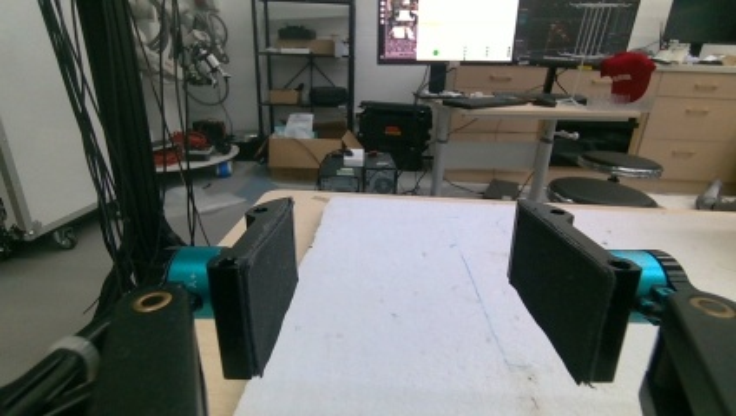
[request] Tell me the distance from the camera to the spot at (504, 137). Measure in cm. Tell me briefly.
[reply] The spot at (504, 137) sits 251 centimetres from the camera.
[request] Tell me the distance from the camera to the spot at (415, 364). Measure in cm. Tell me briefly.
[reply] The spot at (415, 364) sits 21 centimetres from the camera.
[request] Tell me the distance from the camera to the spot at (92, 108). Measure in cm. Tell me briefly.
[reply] The spot at (92, 108) sits 90 centimetres from the camera.
